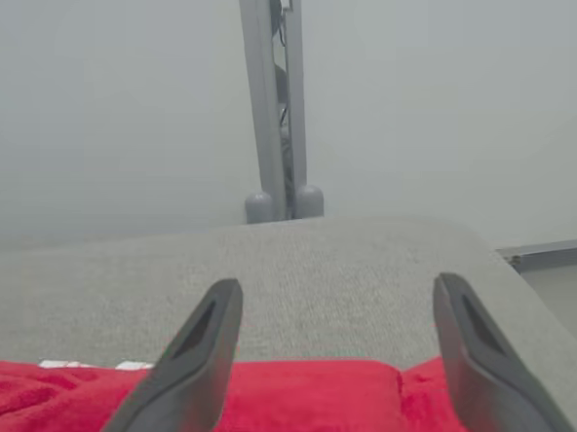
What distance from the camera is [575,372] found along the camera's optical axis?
0.271m

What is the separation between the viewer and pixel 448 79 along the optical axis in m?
0.514

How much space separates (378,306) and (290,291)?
65 millimetres

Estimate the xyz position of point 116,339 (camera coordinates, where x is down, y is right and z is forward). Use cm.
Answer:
(8.0, -11.1, 31.7)

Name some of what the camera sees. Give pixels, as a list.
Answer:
- upright metal post [265,55]

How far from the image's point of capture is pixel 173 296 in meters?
0.356

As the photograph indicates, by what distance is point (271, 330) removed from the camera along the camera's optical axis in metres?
0.317

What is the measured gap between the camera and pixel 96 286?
1.230 feet

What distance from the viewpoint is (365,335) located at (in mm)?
309

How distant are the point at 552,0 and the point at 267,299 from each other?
40.0 cm

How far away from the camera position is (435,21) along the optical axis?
47.8 centimetres

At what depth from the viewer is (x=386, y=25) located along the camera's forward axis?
48.3cm

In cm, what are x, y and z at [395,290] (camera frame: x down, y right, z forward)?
(5.6, 7.9, 35.1)
